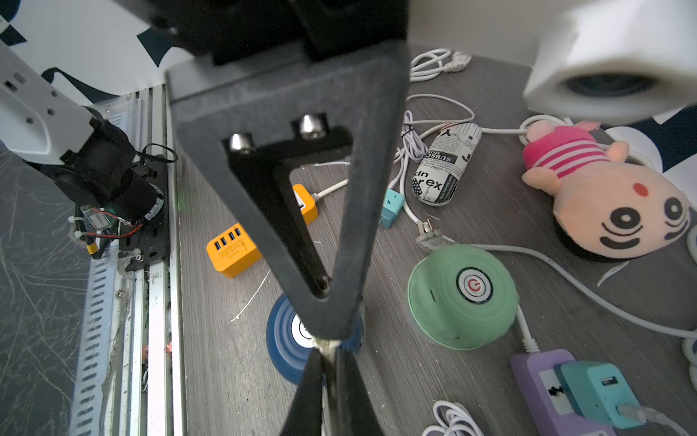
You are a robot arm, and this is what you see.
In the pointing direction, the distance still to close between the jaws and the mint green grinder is 9.8 cm.
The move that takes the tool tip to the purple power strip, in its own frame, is 20.5 cm right, 16.8 cm down and 6.3 cm forward.
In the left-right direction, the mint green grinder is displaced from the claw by 10.4 cm right.
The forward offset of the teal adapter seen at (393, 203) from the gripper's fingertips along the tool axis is 25.1 cm.
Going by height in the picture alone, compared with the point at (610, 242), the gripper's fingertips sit lower.
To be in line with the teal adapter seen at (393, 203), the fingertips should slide 7.7 cm right.
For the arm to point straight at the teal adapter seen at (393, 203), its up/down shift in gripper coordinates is 4.4 cm down.
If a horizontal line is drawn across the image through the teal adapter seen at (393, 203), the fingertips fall below it.
